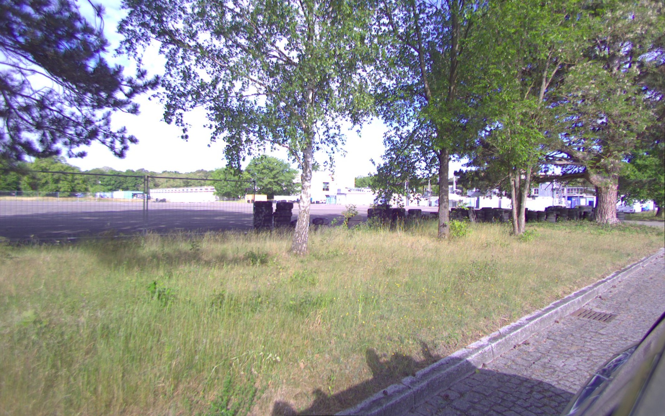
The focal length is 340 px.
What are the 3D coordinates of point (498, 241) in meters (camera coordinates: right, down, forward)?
(4.98, 1.04, 10.02)

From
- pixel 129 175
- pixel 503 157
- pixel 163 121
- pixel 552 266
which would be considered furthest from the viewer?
pixel 503 157

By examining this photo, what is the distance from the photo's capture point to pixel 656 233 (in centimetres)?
1516

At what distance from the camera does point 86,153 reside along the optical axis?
26.8 ft

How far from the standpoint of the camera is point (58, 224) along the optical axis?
618 inches

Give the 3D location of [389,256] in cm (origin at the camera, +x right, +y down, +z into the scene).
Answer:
(129, 106, 720)

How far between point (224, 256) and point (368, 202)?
8104 mm

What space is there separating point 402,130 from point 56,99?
9.70 metres

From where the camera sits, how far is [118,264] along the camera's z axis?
557cm

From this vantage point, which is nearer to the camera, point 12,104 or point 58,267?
point 58,267

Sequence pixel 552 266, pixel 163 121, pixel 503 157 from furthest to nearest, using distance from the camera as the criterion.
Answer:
1. pixel 503 157
2. pixel 163 121
3. pixel 552 266

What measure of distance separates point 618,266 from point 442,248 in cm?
396

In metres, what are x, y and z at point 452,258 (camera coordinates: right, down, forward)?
(2.65, 1.11, 7.34)

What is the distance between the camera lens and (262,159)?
8.51 m

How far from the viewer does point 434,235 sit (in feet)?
34.5

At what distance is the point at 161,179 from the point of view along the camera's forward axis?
11065mm

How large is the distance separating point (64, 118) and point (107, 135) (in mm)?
852

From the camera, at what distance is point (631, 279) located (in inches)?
284

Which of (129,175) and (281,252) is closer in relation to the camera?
(281,252)

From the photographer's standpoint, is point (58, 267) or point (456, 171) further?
point (456, 171)

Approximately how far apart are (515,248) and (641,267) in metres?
2.96

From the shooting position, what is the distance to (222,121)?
8.50m

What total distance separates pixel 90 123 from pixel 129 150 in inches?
41.9
